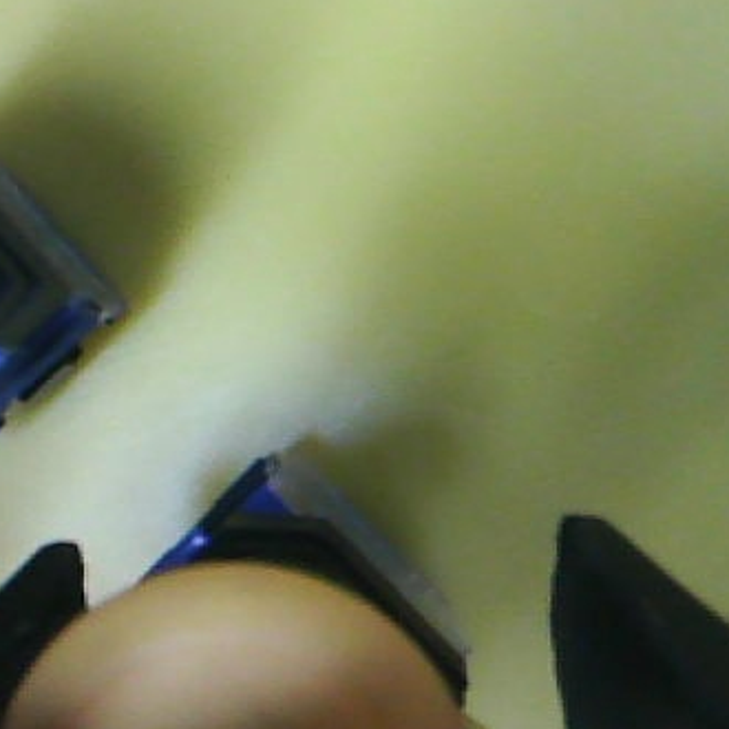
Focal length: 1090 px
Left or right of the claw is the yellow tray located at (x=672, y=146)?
right

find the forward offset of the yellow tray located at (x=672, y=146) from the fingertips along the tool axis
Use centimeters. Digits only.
5.9

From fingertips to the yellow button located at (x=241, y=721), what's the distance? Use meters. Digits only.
0.041

